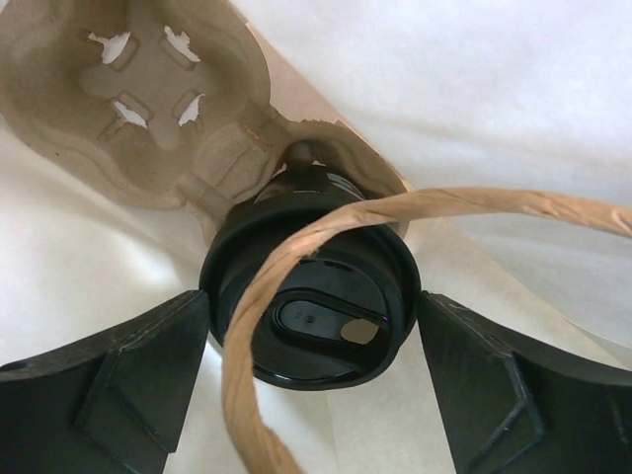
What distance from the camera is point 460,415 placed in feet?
0.37

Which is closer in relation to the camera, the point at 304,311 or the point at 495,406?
the point at 495,406

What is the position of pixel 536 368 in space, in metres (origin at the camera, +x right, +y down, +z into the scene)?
(0.043, 0.026, 0.075)

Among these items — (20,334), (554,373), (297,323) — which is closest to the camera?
(554,373)

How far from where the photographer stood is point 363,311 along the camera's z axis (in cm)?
13.7

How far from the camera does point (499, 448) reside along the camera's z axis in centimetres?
8.9

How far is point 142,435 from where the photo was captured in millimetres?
100

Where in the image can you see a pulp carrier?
(149, 110)

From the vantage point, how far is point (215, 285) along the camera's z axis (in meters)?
0.14

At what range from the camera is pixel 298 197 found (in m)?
0.13

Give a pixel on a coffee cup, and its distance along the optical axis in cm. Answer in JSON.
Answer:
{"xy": [326, 327], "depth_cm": 14.6}

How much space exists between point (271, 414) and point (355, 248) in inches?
7.71

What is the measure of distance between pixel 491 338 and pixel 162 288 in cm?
19.5

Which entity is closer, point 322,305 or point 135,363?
point 135,363

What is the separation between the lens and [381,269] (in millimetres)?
127

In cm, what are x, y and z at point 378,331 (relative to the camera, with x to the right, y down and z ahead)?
(2.4, 3.6, 14.5)

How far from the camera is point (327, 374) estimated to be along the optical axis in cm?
15.3

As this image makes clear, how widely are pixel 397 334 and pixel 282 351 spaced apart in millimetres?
43

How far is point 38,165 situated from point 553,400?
0.24 meters
